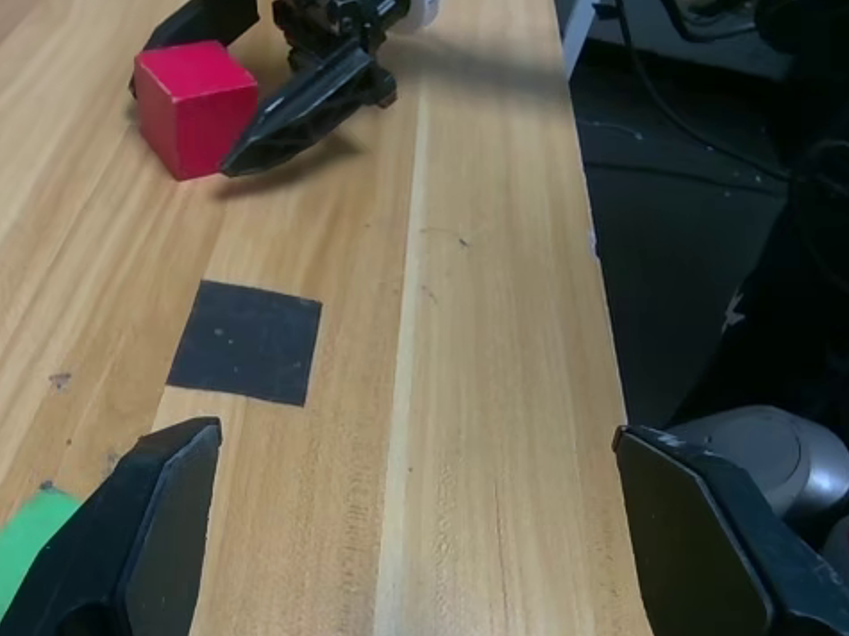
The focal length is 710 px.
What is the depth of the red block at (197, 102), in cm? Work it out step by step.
Actual size ~ 5.5 cm
Endpoints: (189, 45), (209, 174)
Size in pixels = sqrt((209 - 189)**2 + (174 - 45)**2) = 131 px
Depth = focal length * actual size / size in pixels = 710 * 5.5 / 131 = 29.8 cm
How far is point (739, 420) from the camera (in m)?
0.451
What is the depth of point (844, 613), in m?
0.074
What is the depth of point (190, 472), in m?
0.106
